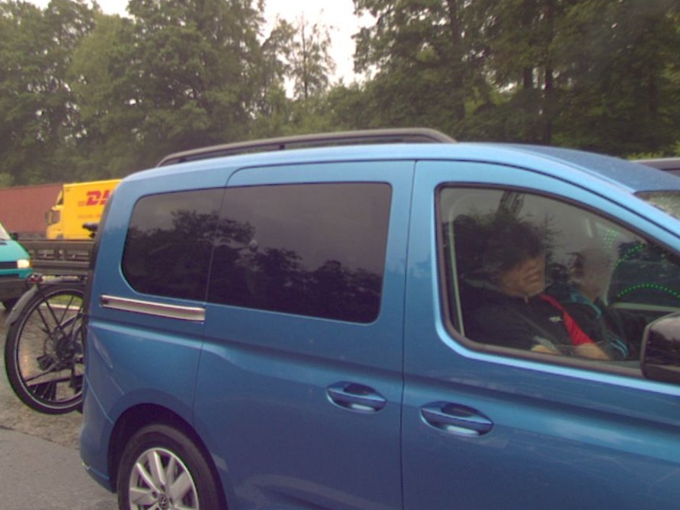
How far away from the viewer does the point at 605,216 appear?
231 cm

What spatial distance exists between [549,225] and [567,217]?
6 centimetres

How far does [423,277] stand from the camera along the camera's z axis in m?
2.87

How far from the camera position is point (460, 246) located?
254cm

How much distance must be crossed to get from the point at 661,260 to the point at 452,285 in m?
0.78

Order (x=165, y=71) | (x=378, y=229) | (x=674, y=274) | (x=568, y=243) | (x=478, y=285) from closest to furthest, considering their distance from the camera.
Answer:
(x=674, y=274) < (x=568, y=243) < (x=478, y=285) < (x=378, y=229) < (x=165, y=71)

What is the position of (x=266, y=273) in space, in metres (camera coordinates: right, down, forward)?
(-0.28, 0.07, 2.86)

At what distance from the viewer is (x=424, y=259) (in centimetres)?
276

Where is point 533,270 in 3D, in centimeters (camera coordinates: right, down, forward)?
(57, 4, 237)

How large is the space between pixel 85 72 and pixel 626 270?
72650 mm

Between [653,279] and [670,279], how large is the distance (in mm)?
130

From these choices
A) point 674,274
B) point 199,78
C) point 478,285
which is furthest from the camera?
point 199,78

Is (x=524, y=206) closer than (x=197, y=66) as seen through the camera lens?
Yes

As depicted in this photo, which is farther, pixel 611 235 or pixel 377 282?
pixel 377 282

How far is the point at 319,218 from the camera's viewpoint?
2816 millimetres

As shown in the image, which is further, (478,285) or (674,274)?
(478,285)

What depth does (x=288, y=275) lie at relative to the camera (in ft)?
9.65

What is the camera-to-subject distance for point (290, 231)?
279 cm

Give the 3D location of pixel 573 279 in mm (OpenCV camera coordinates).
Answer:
(660, 64, 2284)

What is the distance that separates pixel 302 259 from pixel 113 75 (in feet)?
211

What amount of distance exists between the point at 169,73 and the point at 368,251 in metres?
61.2

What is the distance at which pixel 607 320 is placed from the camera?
3.45 m

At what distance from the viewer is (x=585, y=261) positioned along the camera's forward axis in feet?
7.43
